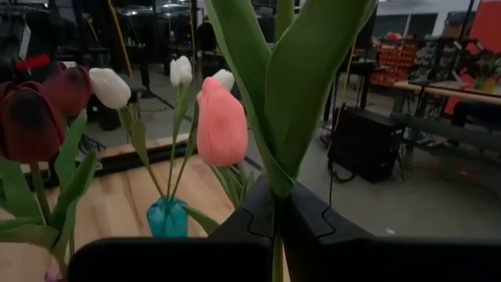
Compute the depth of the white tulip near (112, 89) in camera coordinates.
26.3 cm.

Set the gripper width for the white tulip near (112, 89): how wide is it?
3.0 cm.

